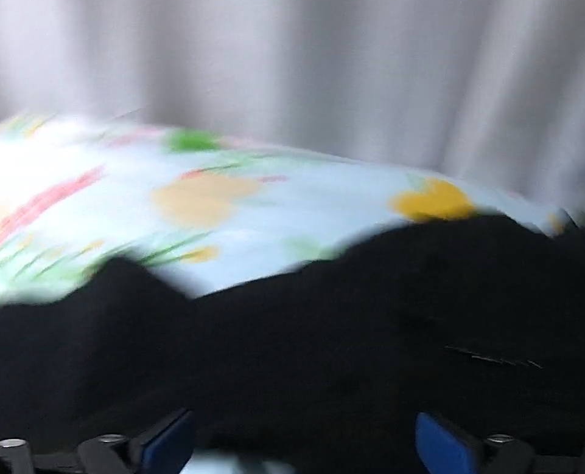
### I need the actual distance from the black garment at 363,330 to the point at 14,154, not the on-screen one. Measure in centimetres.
41.2

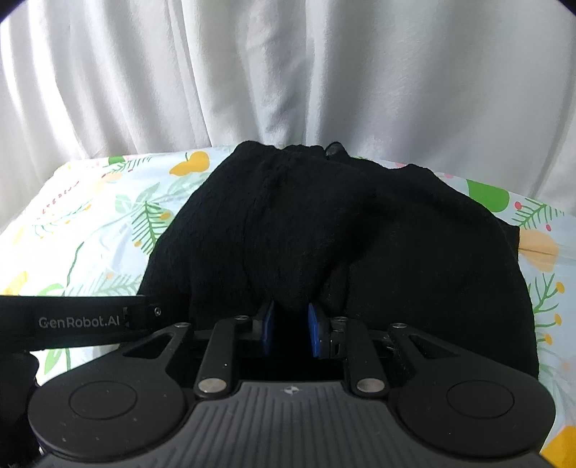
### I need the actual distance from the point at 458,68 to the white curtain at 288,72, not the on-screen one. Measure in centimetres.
21.0

